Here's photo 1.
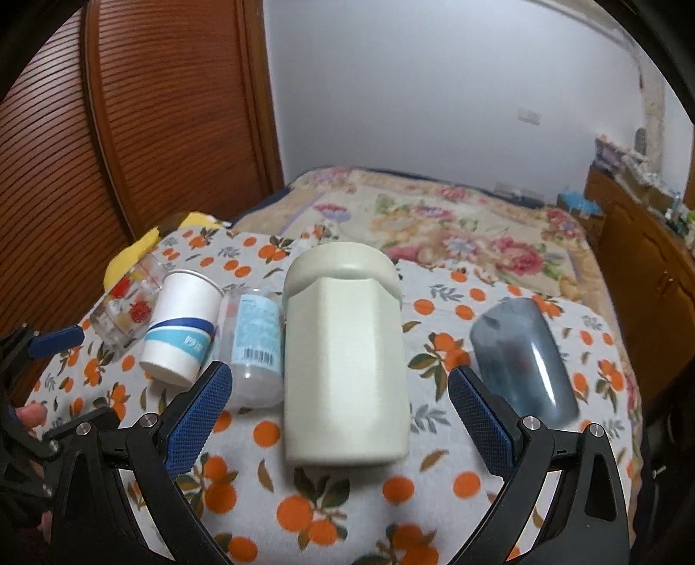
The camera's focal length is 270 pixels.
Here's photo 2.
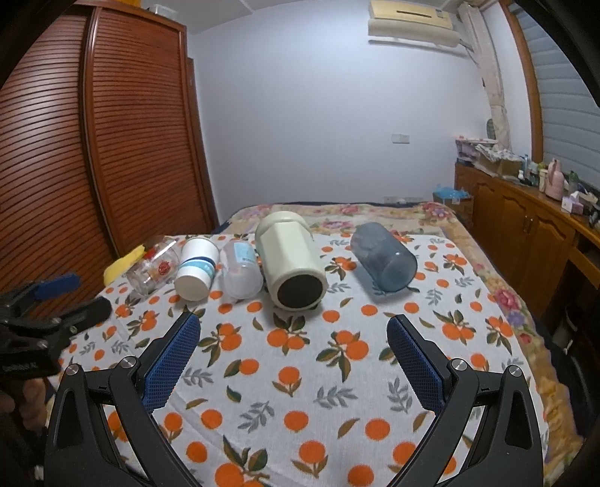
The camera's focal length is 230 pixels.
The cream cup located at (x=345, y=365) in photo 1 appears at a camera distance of 13.1 centimeters.
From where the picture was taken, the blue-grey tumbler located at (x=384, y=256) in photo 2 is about 27.8 centimeters away.
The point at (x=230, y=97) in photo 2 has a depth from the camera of 190.7 centimeters.
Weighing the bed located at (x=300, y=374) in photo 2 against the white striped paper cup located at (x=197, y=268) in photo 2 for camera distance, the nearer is the bed.
